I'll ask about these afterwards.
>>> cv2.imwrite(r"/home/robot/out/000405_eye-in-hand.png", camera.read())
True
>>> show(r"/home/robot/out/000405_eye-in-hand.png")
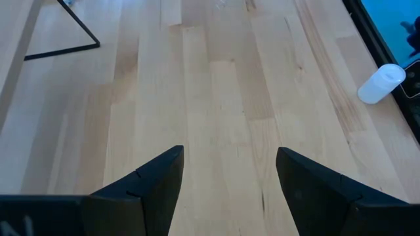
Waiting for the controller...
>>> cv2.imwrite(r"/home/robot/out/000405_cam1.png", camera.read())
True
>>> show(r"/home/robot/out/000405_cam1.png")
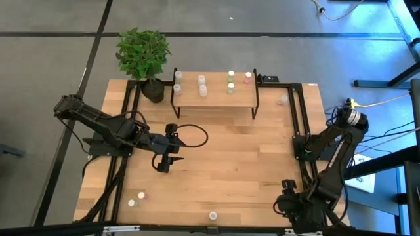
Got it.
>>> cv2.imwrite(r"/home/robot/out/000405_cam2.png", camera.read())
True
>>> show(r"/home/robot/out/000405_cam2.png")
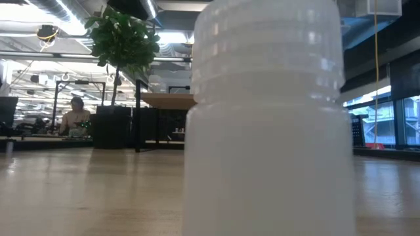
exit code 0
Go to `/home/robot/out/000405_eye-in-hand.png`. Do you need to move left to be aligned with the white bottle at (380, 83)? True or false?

false

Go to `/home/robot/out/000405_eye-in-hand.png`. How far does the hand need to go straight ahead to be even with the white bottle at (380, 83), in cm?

19

